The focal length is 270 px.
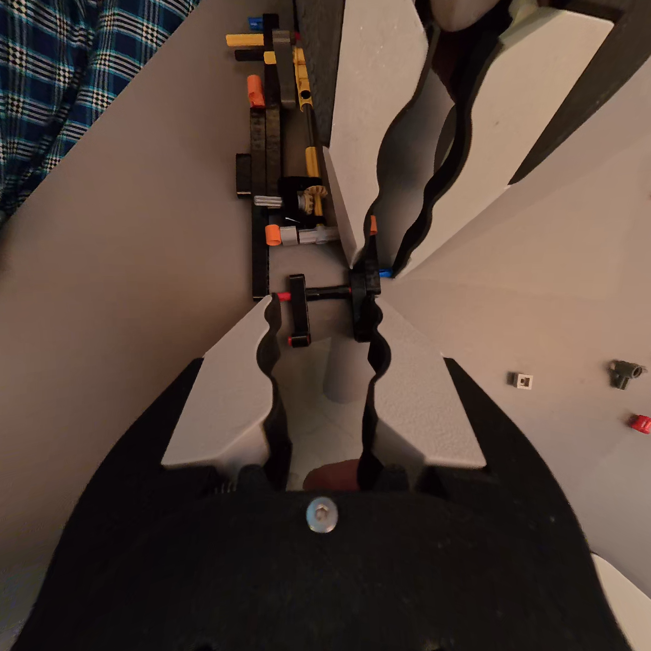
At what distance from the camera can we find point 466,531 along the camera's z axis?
47 mm

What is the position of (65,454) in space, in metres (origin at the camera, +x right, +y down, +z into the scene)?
(-0.148, 0.073, 0.156)

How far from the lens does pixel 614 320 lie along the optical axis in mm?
155

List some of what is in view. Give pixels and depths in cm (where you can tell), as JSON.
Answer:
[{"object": "table", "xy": [141, 246], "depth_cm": 15.6}, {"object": "short crank", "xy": [299, 310], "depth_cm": 15.0}, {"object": "black axle", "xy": [327, 291], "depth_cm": 15.0}, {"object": "long-beamed main assembly", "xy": [260, 225], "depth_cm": 14.8}, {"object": "red pin", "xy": [282, 296]}]

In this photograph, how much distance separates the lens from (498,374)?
156 mm

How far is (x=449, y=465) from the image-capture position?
0.202 ft

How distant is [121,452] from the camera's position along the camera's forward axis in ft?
0.21

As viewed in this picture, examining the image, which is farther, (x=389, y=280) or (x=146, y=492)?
(x=389, y=280)

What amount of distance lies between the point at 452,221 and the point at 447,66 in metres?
0.06

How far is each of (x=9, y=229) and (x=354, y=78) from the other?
20.3 cm

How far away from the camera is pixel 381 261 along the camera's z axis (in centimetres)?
15.6

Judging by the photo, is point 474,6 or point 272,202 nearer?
point 474,6

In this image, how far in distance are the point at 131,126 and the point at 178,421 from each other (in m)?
0.18

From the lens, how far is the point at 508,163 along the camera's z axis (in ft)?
0.31

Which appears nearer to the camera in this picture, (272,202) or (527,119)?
(527,119)

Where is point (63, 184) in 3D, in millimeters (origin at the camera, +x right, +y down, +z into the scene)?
(-149, -80, 155)

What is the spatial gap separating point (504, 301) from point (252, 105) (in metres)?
0.18

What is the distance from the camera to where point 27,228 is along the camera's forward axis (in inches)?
6.11
